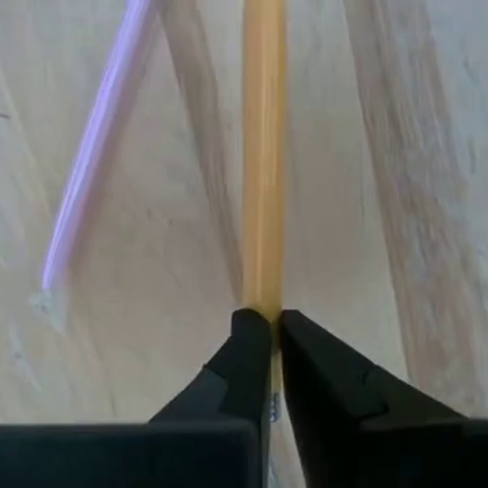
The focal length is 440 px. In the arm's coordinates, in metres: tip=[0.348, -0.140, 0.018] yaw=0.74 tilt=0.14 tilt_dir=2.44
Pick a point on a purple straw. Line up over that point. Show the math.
Purple straw: at (128, 41)
Going straight down, the gripper lands at: (265, 294)
Gap right in the picture ≈ -0.038 m
Gap up in the picture ≈ 0.071 m
Picture right, in the arm's axes = (cos(yaw), sin(yaw)) = (cos(0.74), sin(0.74)) = (0.738, 0.674)
Picture up, in the arm's axes = (-sin(yaw), cos(yaw)) = (-0.674, 0.738)
Move = gap right × picture right + gap up × picture up = -0.038 × (0.738, 0.674) + 0.071 × (-0.674, 0.738) = (-0.076, 0.027) m
Target = tip + move = (0.348, -0.140) + (-0.076, 0.027) = (0.272, -0.113) m
Length of the move = √((-0.076)² + 0.027²) = 0.081 m
Lined up before the move (within 0.02 m)? 0.081 ≥ 0.02, so no
